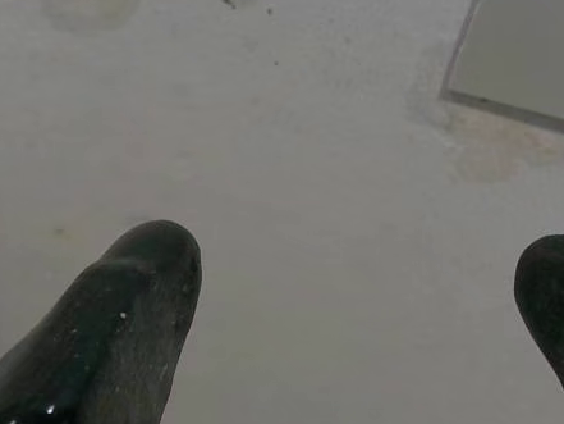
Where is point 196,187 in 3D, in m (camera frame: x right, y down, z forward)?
(-0.062, -0.018, 0.389)

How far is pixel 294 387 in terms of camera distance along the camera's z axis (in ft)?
1.480

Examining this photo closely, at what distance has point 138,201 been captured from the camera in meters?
0.406

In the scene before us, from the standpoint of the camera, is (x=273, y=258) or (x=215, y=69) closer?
(x=215, y=69)

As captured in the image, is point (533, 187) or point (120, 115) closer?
point (533, 187)

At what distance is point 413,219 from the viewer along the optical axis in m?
0.360

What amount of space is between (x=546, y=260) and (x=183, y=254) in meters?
0.065

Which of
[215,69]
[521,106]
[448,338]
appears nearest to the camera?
[521,106]

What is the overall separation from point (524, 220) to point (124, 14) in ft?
0.977

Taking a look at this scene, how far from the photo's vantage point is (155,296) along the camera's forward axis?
7.9 cm

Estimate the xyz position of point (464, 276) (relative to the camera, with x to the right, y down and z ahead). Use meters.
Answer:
(0.133, 0.046, 0.369)

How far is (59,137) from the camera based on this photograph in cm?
39.8

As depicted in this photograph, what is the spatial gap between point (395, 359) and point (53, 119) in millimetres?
318

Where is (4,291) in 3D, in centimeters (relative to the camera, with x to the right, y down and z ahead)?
(-24.5, 7.0, 48.2)

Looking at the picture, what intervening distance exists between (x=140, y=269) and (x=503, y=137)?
0.296 m

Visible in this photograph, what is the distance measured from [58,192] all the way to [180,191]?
10.3cm

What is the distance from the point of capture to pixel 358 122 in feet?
1.113

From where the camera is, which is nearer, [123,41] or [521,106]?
[521,106]

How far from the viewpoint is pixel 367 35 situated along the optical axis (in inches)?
12.34

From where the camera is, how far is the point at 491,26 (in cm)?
29.3

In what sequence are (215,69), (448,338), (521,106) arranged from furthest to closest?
(448,338)
(215,69)
(521,106)

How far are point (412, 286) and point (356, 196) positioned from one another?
8.3 centimetres

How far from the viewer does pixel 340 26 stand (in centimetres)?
31.5
